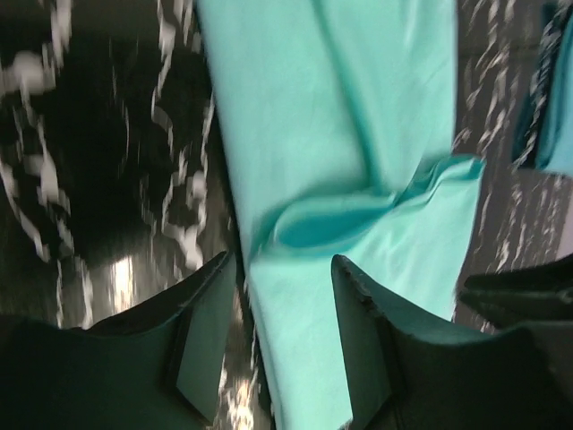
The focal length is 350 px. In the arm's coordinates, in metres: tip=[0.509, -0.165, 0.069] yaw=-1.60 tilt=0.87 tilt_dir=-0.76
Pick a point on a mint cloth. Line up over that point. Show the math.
Mint cloth: at (335, 90)
Spot straight below the gripper: (219, 231)
Gap right in the image ≈ 0.075 m
Gap up in the image ≈ 0.078 m
Image right, in the arm's axes = (cos(yaw), sin(yaw)) = (cos(-1.60), sin(-1.60)) = (-0.029, -1.000)
Image up, in the arm's axes = (-sin(yaw), cos(yaw)) = (1.000, -0.029)
Move = gap right × image right + gap up × image up = 0.075 × (-0.029, -1.000) + 0.078 × (1.000, -0.029) = (0.076, -0.077) m
Target = tip + move = (0.509, -0.165) + (0.076, -0.077) = (0.585, -0.242) m
Length of the move = √(0.076² + (-0.077)²) = 0.108 m
Lined up to begin with (within 0.02 m)? 0.108 ≥ 0.02, so no
